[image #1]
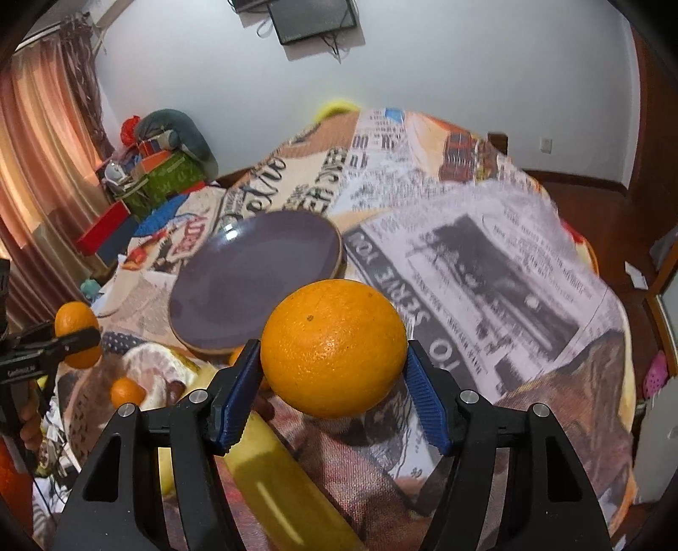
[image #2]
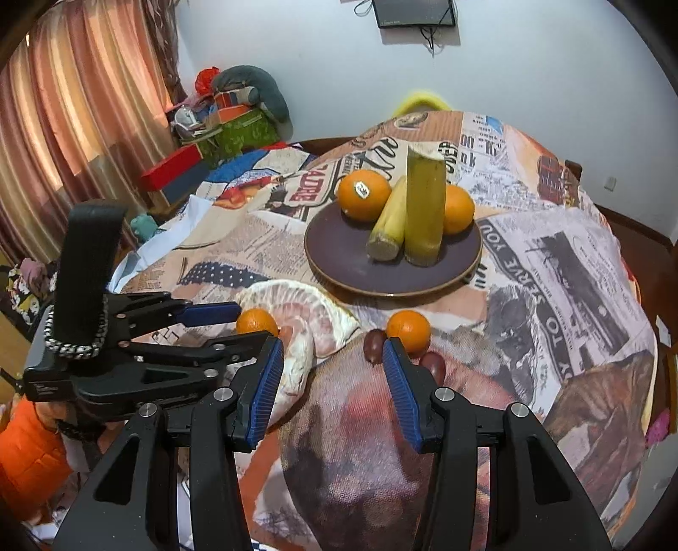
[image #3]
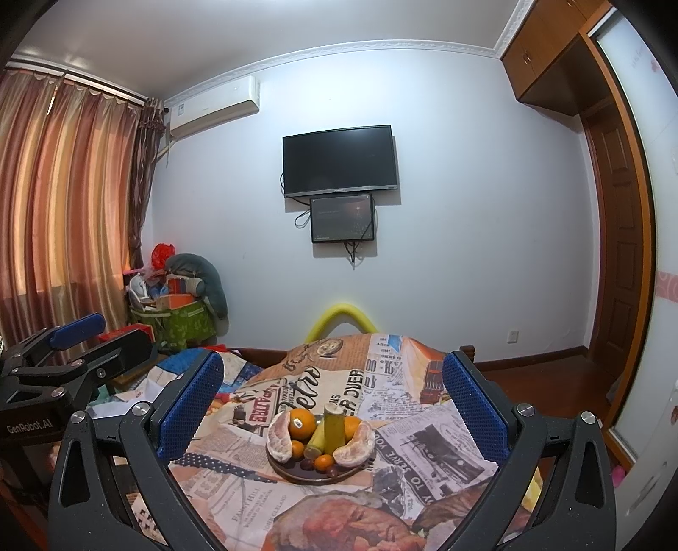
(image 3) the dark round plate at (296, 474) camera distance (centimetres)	35
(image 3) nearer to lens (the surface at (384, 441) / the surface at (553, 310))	surface at (384, 441)
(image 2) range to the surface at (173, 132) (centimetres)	143
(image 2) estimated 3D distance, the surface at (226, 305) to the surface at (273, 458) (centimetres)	13
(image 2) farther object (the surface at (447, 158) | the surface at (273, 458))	surface at (447, 158)
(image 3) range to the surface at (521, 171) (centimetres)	138
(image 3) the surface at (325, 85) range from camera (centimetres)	154
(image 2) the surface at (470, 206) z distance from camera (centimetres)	25
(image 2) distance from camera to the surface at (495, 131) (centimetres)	46
